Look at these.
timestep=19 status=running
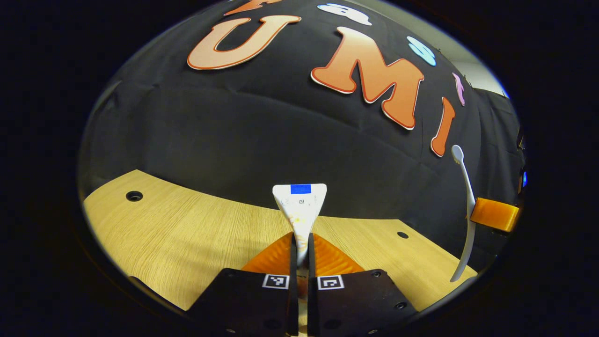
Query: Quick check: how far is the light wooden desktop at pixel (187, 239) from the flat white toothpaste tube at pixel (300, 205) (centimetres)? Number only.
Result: 24.3
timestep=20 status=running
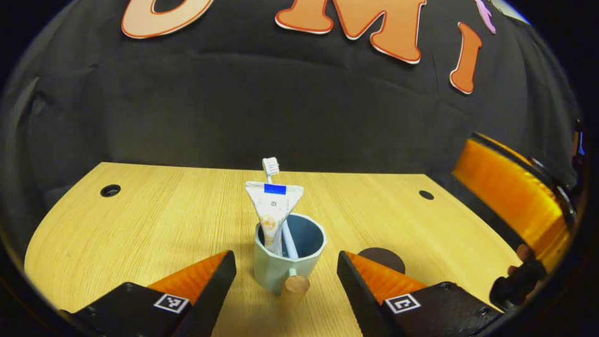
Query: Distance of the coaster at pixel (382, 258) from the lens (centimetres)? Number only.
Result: 30.2
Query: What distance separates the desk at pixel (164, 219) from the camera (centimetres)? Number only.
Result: 29.7
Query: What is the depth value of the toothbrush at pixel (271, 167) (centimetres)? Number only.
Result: 22.9
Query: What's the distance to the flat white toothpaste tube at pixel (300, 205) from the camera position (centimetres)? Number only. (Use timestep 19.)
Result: 13.0
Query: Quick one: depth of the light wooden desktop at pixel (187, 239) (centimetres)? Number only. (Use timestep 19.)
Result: 19.3
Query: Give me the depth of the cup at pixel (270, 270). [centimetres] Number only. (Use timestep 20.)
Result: 18.3
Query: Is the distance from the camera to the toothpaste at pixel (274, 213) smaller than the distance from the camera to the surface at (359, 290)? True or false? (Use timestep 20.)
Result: False
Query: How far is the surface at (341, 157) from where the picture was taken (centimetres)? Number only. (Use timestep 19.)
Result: 39.6
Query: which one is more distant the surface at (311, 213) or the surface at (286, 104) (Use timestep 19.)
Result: surface at (286, 104)
